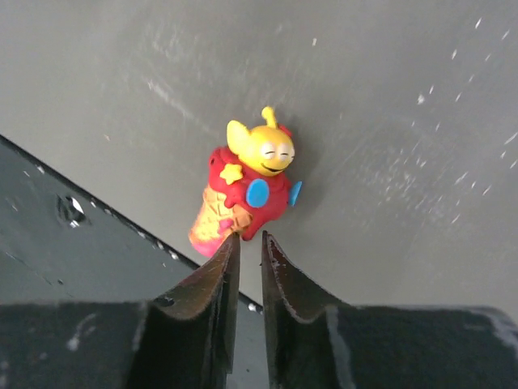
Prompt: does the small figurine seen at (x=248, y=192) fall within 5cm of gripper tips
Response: Yes.

